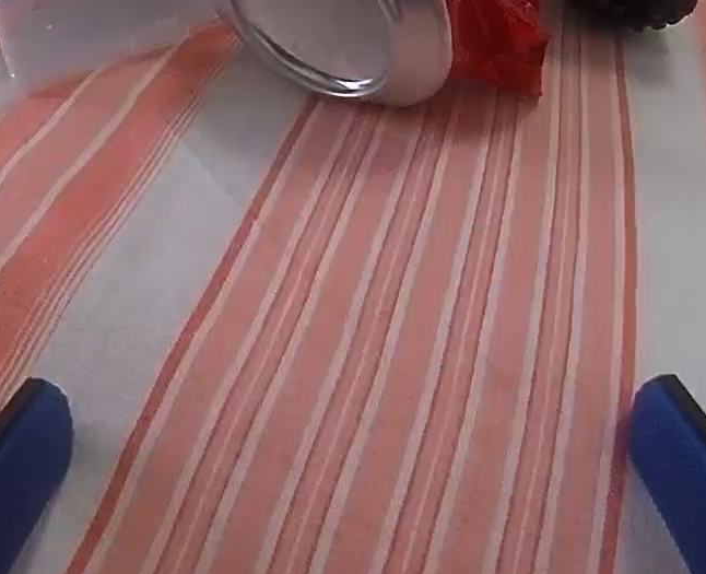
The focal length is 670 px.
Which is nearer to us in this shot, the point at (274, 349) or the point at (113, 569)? The point at (113, 569).
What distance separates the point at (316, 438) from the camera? ~111mm.
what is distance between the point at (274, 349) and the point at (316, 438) ~19mm.
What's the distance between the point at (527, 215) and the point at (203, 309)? ~71mm.
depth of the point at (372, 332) ~124mm.
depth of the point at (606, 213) ~142mm.
